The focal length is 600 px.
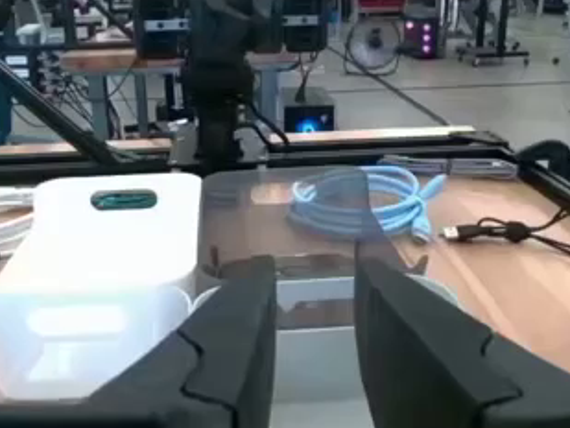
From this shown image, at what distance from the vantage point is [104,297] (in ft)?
1.12

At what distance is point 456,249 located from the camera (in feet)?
1.82

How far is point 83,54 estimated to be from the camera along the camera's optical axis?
1.97 m

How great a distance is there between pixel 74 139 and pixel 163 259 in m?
0.40

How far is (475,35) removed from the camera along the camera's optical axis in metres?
5.16

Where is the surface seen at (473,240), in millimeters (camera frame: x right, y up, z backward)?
(175, -24, -571)

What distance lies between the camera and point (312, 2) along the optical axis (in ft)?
1.95

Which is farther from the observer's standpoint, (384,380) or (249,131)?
(249,131)

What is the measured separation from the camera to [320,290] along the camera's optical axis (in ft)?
1.14

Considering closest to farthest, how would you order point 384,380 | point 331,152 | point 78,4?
point 384,380, point 331,152, point 78,4

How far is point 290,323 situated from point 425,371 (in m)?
0.28

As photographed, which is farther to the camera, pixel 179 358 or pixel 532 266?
pixel 532 266

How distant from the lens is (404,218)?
0.58 m

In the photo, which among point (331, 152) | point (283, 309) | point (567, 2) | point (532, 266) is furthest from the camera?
point (567, 2)

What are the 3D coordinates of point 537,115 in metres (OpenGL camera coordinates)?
(1.605, 0.630, -3.844)

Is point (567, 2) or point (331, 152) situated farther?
point (567, 2)

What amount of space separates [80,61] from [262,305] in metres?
2.00

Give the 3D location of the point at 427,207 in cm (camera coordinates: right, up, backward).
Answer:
(14.9, 0.7, -64.1)

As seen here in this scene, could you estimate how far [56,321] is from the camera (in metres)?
0.35

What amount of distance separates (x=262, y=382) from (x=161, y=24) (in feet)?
1.78

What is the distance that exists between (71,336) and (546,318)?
33.2cm

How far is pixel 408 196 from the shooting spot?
615 millimetres

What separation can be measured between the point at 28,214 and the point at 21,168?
4.60 inches
